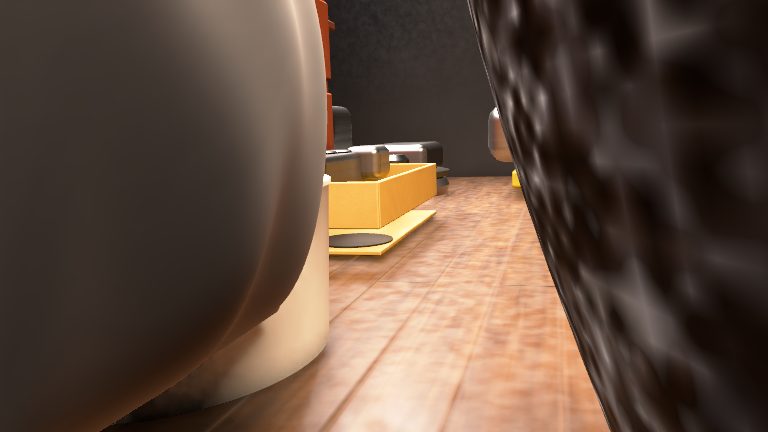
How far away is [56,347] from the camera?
0.39m

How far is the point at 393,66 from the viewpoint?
15.065 feet

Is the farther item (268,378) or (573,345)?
(573,345)

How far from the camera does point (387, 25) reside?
4.56 m

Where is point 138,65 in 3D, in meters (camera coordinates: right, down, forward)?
(-0.155, -0.095, 0.398)

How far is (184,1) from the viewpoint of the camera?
0.42 metres

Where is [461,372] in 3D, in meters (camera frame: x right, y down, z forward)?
(0.114, 0.230, 0.928)

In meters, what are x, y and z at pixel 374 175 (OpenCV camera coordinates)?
(-0.034, -0.147, 2.284)

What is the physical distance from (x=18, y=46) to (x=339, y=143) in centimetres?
314.6

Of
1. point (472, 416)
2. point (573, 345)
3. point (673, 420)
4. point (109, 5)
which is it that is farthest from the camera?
point (573, 345)

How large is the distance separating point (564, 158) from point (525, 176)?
1.02 inches

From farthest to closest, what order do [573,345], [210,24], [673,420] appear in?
[573,345]
[210,24]
[673,420]

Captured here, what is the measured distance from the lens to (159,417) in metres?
0.81

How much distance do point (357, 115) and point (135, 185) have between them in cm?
436.3

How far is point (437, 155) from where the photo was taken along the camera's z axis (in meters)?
3.99

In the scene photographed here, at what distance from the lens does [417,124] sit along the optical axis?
4.61 metres

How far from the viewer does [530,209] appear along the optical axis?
0.12 m

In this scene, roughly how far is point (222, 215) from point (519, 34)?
15.56 inches

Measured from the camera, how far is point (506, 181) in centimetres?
407.7

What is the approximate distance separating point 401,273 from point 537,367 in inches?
26.48

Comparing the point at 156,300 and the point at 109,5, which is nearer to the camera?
the point at 109,5

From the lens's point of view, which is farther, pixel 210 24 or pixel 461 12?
pixel 461 12

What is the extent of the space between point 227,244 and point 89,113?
0.445ft
